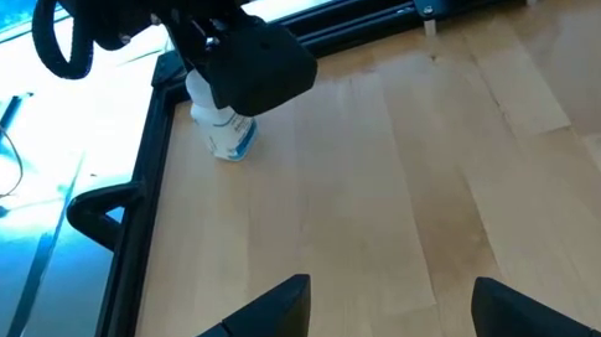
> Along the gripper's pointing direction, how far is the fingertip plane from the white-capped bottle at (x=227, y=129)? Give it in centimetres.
The white-capped bottle at (x=227, y=129) is 27.7 centimetres ahead.
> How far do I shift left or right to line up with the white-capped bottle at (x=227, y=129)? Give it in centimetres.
I'd say 12.9 centimetres left.
